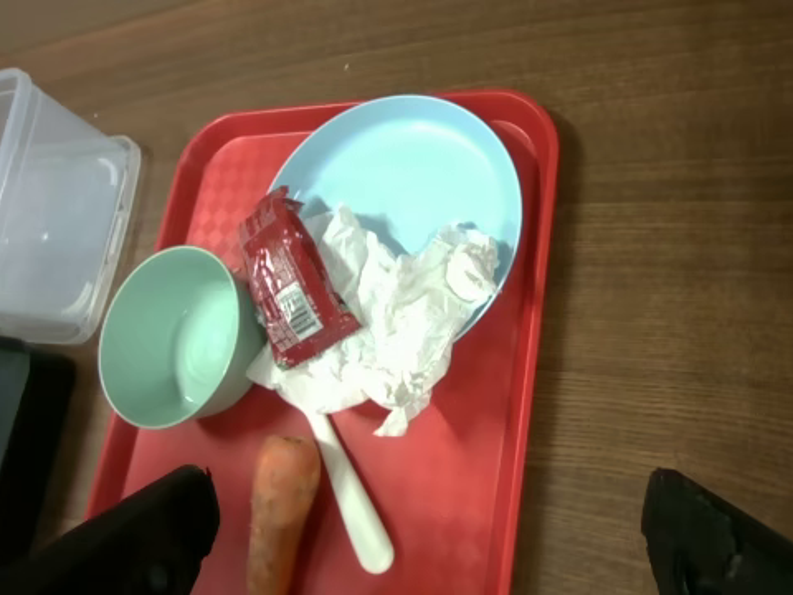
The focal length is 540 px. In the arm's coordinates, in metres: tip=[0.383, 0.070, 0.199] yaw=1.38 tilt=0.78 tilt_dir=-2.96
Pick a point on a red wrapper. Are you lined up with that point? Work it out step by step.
Red wrapper: at (308, 319)
Where the gripper would land, going straight down: (557, 467)
Gap right in the image ≈ -0.135 m
Gap up in the image ≈ 0.082 m
Image right, in the arm's axes = (cos(yaw), sin(yaw)) = (cos(1.38), sin(1.38)) = (0.190, 0.982)
Image up, in the arm's axes = (-sin(yaw), cos(yaw)) = (-0.982, 0.190)
Move = gap right × image right + gap up × image up = -0.135 × (0.190, 0.982) + 0.082 × (-0.982, 0.190) = (-0.106, -0.117) m
Target = tip + move = (0.383, 0.070) + (-0.106, -0.117) = (0.277, -0.047) m
Length of the move = √((-0.106)² + (-0.117)²) = 0.158 m
Lined up (within 0.02 m)? 0.158 ≥ 0.02, so no
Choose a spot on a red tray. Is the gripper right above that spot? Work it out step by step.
Red tray: at (440, 473)
Where the gripper would land, going straight down: (557, 467)
Gap right in the image ≈ -0.065 m
Gap up in the image ≈ -0.004 m
Image right, in the arm's axes = (cos(yaw), sin(yaw)) = (cos(1.38), sin(1.38)) = (0.190, 0.982)
Image up, in the arm's axes = (-sin(yaw), cos(yaw)) = (-0.982, 0.190)
Move = gap right × image right + gap up × image up = -0.065 × (0.190, 0.982) + (-0.004) × (-0.982, 0.190) = (-0.008, -0.065) m
Target = tip + move = (0.383, 0.070) + (-0.008, -0.065) = (0.375, 0.005) m
Length of the move = √((-0.008)² + (-0.065)²) = 0.065 m
Lined up (within 0.02 m)? 0.065 ≥ 0.02, so no
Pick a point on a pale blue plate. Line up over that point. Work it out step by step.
Pale blue plate: at (403, 159)
Where the gripper would land, going straight down: (557, 467)
Gap right in the image ≈ -0.089 m
Gap up in the image ≈ 0.198 m
Image right, in the arm's axes = (cos(yaw), sin(yaw)) = (cos(1.38), sin(1.38)) = (0.190, 0.982)
Image up, in the arm's axes = (-sin(yaw), cos(yaw)) = (-0.982, 0.190)
Move = gap right × image right + gap up × image up = -0.089 × (0.190, 0.982) + 0.198 × (-0.982, 0.190) = (-0.211, -0.050) m
Target = tip + move = (0.383, 0.070) + (-0.211, -0.050) = (0.172, 0.020) m
Length of the move = √((-0.211)² + (-0.050)²) = 0.217 m
Lined up before the move (within 0.02 m)? 0.217 ≥ 0.02, so no
